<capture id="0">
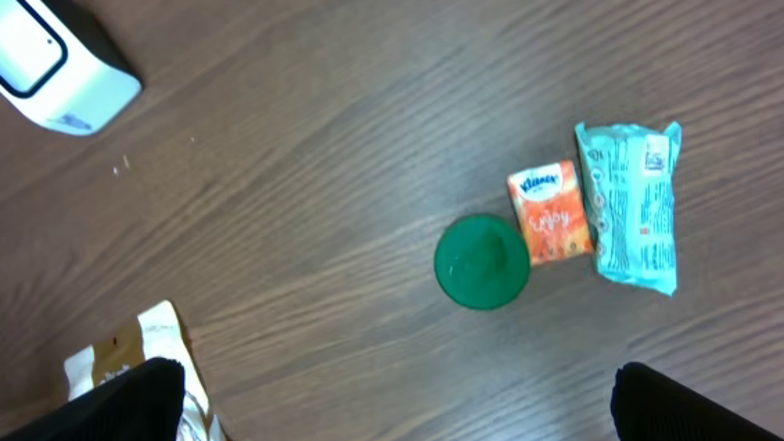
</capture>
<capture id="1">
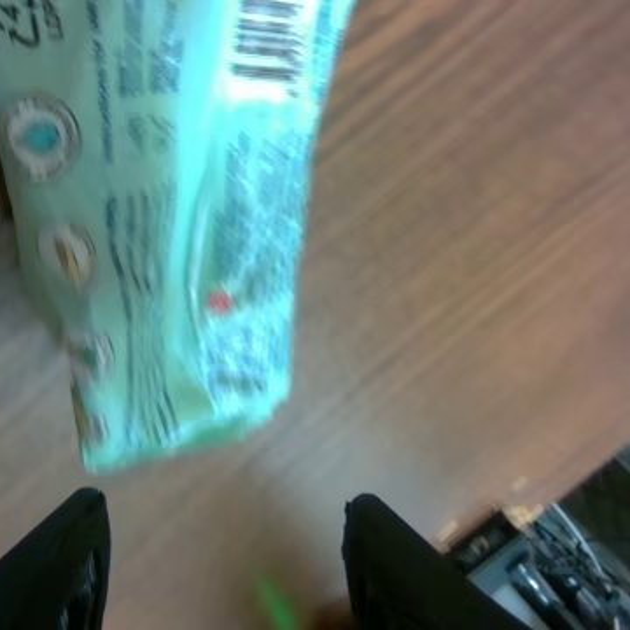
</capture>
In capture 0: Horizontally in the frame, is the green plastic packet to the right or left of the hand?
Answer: right
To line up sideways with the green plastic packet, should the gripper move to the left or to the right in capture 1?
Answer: left
